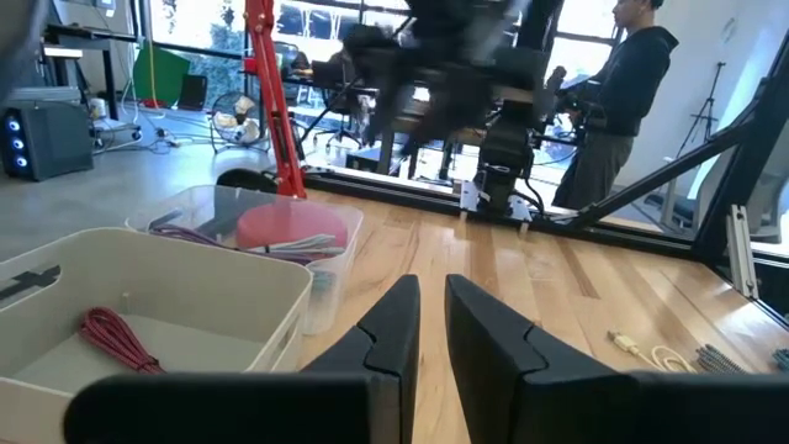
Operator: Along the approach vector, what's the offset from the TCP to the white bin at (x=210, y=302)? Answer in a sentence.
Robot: Only counting the approach direction, the white bin at (x=210, y=302) is forward of the fingertip plane by 193 mm.
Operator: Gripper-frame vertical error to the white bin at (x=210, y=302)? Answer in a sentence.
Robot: For the arm to point straight at the white bin at (x=210, y=302), its up/down shift in the end effector's frame is 118 mm down.
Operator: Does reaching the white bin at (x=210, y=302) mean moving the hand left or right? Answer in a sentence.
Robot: To grasp the white bin at (x=210, y=302), the jaws have to slide left.
